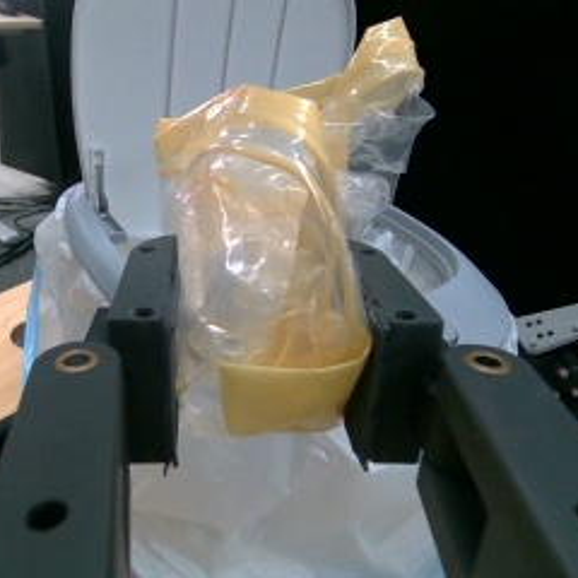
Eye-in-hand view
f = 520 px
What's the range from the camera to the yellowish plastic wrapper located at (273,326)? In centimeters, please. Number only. 9.0
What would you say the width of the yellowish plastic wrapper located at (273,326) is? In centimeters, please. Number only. 3.0
